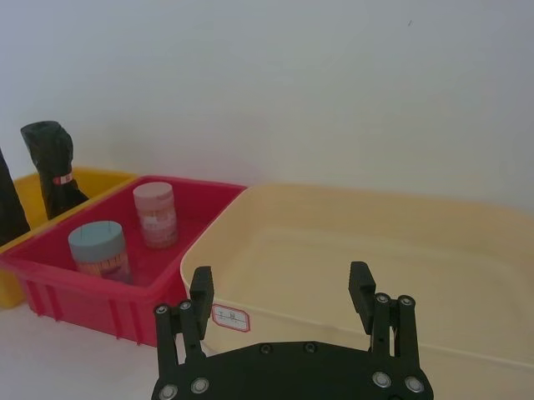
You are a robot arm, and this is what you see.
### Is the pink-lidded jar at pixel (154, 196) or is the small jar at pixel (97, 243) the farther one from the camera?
That would be the pink-lidded jar.

